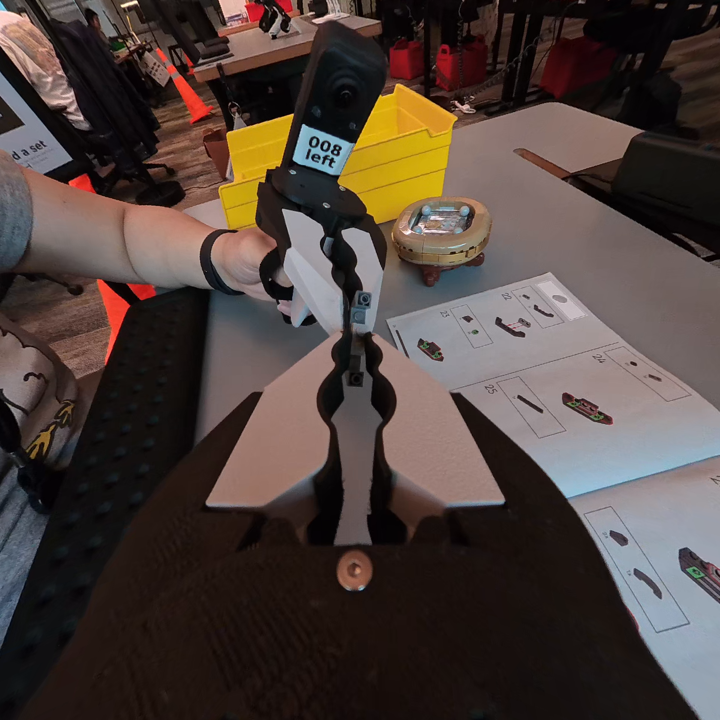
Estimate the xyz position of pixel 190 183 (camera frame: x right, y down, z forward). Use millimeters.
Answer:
(-1513, -1580, 2699)

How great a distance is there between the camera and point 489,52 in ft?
10.867

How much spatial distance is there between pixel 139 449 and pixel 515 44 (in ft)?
11.448

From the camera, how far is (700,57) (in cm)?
248.0

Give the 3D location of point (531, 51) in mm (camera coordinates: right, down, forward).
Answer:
(1247, -2242, 2196)

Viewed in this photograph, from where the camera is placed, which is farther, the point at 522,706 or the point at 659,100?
the point at 659,100

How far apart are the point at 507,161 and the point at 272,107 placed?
5.218ft

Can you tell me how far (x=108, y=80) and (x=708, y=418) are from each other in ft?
11.268

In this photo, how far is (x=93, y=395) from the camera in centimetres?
30.5

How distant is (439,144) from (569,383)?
1.007 ft

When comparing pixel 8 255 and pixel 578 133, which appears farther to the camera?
pixel 578 133

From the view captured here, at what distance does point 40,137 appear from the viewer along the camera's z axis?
54.3 cm

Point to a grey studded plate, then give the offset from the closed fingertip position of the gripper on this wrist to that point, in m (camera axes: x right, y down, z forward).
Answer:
[362,308], offset (0.003, -0.014, 0.002)

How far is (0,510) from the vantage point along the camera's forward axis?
21.8 centimetres

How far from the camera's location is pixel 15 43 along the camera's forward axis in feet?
5.882

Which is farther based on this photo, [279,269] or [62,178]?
[62,178]

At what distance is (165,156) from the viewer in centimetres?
335.8

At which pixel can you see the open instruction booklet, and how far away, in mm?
(565, 374), 238 mm

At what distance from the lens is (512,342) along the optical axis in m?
0.267
